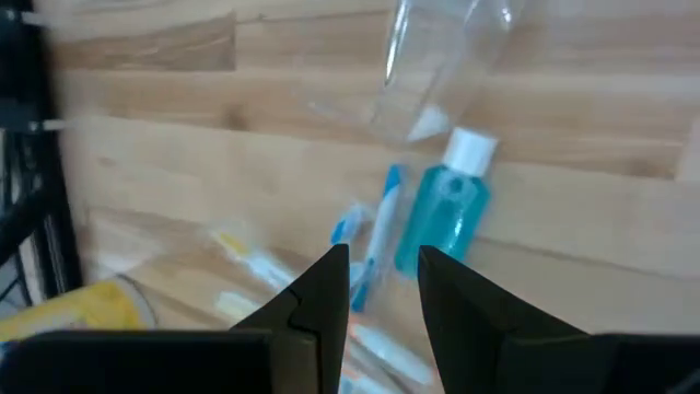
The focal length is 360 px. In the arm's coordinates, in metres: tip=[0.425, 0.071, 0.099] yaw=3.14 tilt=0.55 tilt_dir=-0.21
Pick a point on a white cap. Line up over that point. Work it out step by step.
White cap: pixel (473, 146)
Going straight down, the gripper lands at: (460, 195)
Offset right in the image ≈ 0.004 m
Offset up in the image ≈ 0.026 m
Image right, in the arm's axes = (cos(yaw), sin(yaw)) = (cos(3.14), sin(3.14)) = (-1.000, 0.002)
Image up, in the arm's axes = (-sin(yaw), cos(yaw)) = (-0.002, -1.000)
Move = offset right · image right + offset up · image up = 0.004 · (-1.000, 0.002) + 0.026 · (-0.002, -1.000) = (-0.004, -0.026) m
Target = tip + move = (0.425, 0.071) + (-0.004, -0.026) = (0.421, 0.045) m
Length of the move = √((-0.004)² + (-0.026)²) = 0.026 m
Lined up already (within 0.02 m)? 0.026 ≥ 0.02, so no
